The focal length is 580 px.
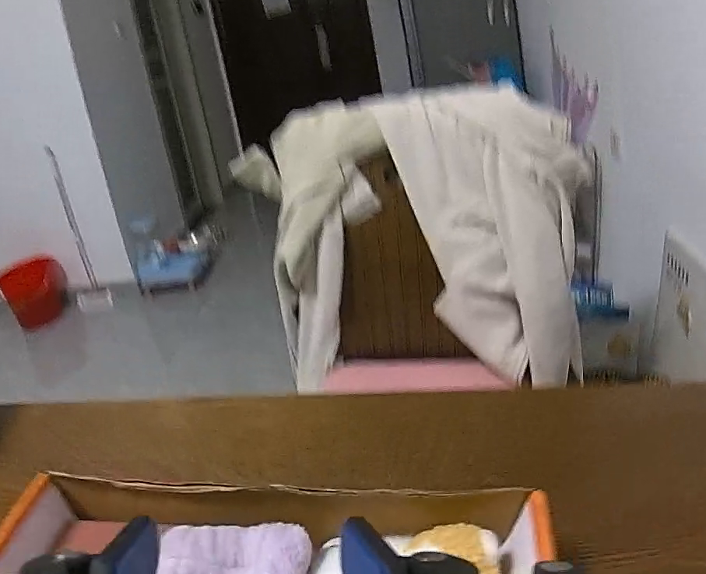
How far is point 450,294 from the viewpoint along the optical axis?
3.126 feet

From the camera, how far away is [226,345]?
2201 mm

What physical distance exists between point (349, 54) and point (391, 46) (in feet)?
1.075

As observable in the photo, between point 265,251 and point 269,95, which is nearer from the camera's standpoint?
point 265,251

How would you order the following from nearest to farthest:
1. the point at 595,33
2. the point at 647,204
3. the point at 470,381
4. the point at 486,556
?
1. the point at 486,556
2. the point at 470,381
3. the point at 647,204
4. the point at 595,33

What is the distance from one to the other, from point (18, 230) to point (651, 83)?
2.768 meters

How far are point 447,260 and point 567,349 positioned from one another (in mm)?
260

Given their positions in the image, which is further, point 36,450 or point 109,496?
point 36,450

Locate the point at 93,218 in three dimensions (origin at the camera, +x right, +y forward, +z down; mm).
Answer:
(-1224, 2576, -364)

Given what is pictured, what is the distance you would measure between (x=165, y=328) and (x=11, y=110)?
1.319m

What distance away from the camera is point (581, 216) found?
6.181 ft

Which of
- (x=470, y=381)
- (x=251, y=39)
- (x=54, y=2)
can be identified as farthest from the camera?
(x=251, y=39)

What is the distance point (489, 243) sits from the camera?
0.923 metres

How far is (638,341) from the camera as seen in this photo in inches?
56.85

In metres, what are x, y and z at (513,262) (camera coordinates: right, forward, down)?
(0.259, 0.913, -0.046)

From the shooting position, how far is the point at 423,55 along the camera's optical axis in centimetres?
263.9

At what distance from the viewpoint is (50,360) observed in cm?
226.4

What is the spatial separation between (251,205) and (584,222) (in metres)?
2.575

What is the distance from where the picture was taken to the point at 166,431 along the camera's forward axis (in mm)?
496

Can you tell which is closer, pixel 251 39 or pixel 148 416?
pixel 148 416

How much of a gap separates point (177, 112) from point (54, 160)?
1310 millimetres

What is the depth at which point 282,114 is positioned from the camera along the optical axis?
4473 millimetres

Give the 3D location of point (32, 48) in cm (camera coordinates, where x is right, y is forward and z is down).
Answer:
(-138.3, 220.6, -116.8)
